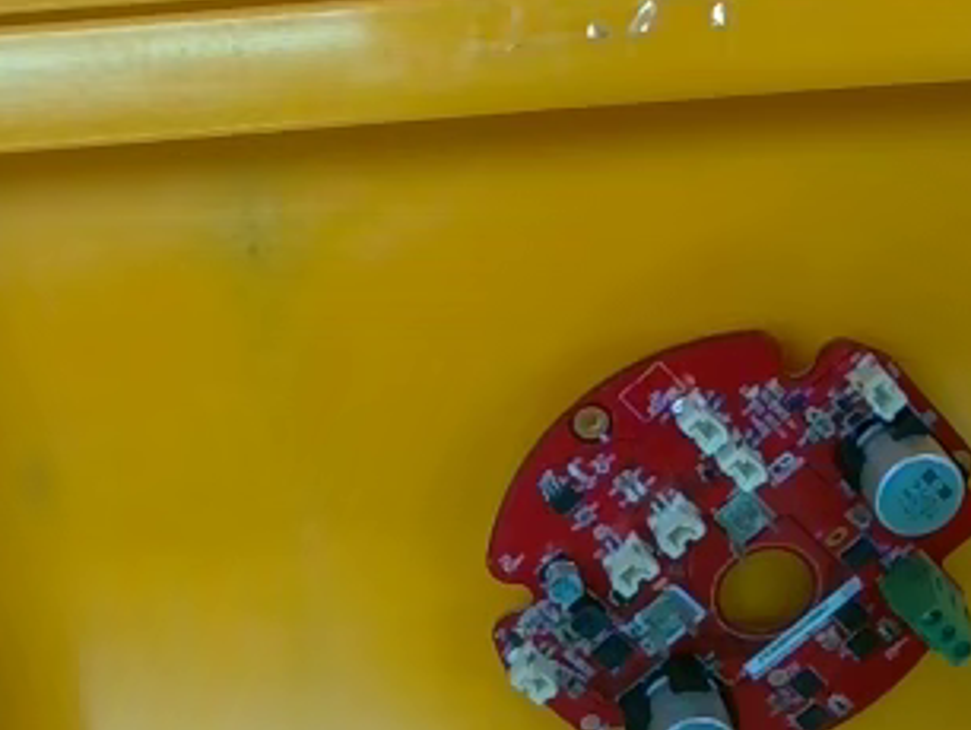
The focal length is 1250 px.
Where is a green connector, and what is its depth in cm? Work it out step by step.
Location: (915, 591)
Edges: (911, 629), (954, 586)
Size in the image = sqrt((954 - 911)^2 + (629 - 586)^2) = 61 px
Actual size ≈ 1.1 cm
Depth = focal length * actual size / size in the image = 1250 * 1.1 / 61 = 22.5 cm
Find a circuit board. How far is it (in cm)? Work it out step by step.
Location: (629, 528)
Edges: (562, 716), (903, 375)
Size in the image = sqrt((903 - 562)^2 + (716 - 375)^2) = 482 px
Actual size ≈ 9.1 cm
Depth = focal length * actual size / size in the image = 1250 * 9.1 / 482 = 23.6 cm
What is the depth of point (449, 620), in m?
0.24
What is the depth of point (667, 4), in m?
0.15
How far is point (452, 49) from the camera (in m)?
0.15
